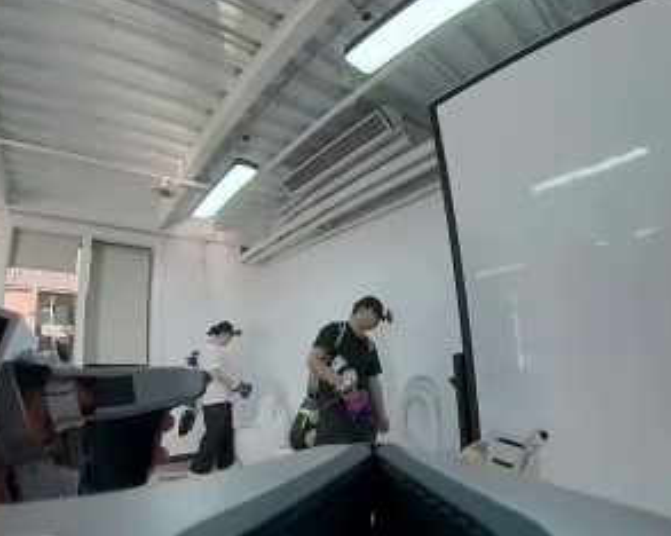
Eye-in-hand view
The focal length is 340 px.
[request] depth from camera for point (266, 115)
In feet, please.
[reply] 7.8 ft
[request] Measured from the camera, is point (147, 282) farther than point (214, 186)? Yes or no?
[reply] yes
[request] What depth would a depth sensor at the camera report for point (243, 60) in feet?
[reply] 6.2 ft
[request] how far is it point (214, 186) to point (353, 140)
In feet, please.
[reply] 4.0 ft
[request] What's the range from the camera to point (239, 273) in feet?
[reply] 15.6 ft
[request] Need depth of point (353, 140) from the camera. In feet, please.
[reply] 7.8 ft
